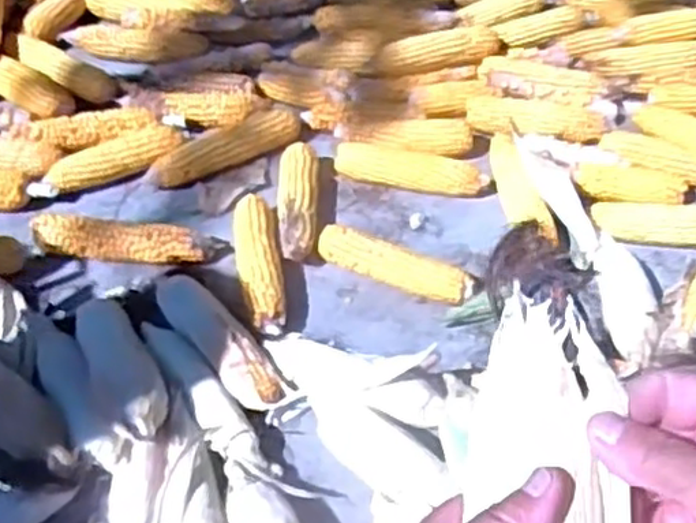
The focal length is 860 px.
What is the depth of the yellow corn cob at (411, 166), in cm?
114.5
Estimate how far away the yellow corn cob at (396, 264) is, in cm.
103.5
